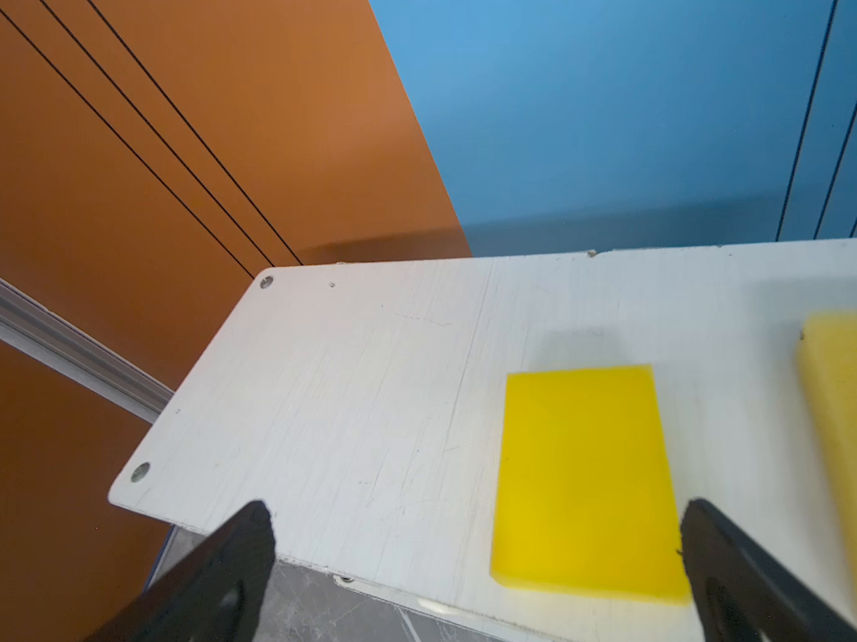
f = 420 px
Input: Which way is the bright yellow sponge at (x=587, y=476) from the fingertips, left or right, and how far?
[a] 1.8 inches to the right [b] 1.8 inches to the left
Output: [a] 1.8 inches to the right
Input: how far do the fingers have to go forward to get to the bright yellow sponge at (x=587, y=476)
[a] 4.0 inches [b] 7.0 inches [c] 2.3 inches
Output: [c] 2.3 inches
